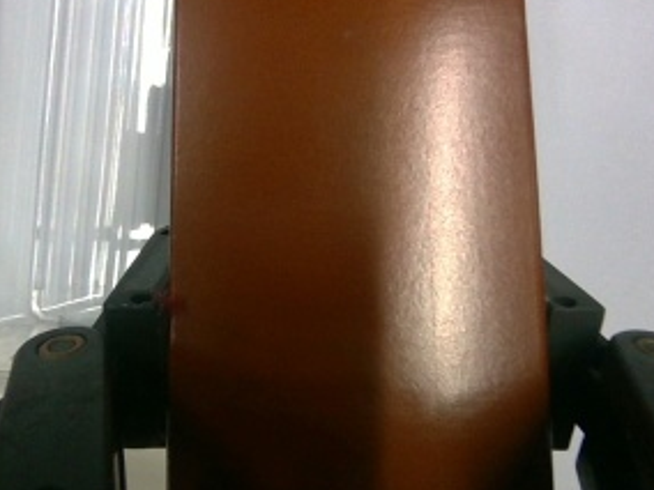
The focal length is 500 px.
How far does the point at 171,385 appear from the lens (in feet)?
0.234

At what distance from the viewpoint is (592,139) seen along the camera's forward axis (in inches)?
8.10

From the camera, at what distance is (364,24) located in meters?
0.073

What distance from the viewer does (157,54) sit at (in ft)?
0.679

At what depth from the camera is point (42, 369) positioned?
64 mm

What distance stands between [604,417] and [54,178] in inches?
8.38

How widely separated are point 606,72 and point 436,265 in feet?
0.585

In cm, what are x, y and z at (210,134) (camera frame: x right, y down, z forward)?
(-1.7, -1.6, 7.2)

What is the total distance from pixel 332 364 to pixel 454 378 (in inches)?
0.68

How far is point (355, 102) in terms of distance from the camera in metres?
0.073

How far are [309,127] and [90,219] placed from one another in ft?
0.550

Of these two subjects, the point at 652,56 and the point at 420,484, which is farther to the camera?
the point at 652,56

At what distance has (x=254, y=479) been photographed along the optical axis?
0.071m

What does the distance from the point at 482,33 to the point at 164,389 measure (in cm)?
7.2

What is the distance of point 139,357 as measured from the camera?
75 millimetres

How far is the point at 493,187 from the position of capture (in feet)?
0.244

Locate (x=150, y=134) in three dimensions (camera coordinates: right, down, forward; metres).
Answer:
(-0.075, -0.047, 0.207)

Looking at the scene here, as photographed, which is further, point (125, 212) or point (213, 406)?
point (125, 212)

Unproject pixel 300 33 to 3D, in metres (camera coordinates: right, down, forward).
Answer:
(-0.004, -0.031, 0.073)

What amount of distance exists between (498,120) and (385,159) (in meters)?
0.018

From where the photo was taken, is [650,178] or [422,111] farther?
[650,178]
